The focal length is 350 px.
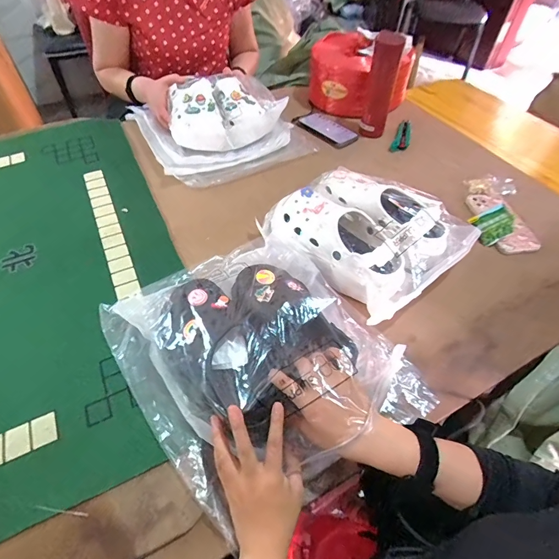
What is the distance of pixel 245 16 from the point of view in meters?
0.94

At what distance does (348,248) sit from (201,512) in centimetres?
39.6

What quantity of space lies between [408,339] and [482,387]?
120 mm

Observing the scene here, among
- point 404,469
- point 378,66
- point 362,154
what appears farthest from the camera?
point 362,154

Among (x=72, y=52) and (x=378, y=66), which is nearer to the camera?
(x=378, y=66)

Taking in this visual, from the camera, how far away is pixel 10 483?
1.360 feet

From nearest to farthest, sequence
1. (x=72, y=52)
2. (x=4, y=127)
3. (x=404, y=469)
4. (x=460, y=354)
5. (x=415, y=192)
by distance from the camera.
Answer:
1. (x=404, y=469)
2. (x=460, y=354)
3. (x=415, y=192)
4. (x=4, y=127)
5. (x=72, y=52)

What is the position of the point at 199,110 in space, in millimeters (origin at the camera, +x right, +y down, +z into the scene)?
(-176, -371, 778)

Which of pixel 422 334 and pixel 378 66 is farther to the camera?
pixel 378 66

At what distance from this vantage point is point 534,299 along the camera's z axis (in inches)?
24.00

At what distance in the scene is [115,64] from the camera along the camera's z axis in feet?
3.02

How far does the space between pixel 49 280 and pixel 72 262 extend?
47mm

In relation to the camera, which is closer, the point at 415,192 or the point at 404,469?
the point at 404,469

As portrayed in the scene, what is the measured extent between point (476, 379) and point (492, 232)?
295mm

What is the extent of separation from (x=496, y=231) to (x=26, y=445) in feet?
2.65

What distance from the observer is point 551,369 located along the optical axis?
20.54 inches

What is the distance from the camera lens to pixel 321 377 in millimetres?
400

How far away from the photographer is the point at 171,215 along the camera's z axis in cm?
70.3

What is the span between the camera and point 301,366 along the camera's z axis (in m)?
0.42

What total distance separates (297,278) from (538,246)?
0.46 meters

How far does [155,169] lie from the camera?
0.79 meters

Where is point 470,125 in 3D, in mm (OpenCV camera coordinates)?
(519, -417, 961)

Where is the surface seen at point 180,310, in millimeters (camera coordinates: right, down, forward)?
(-137, 42, 487)
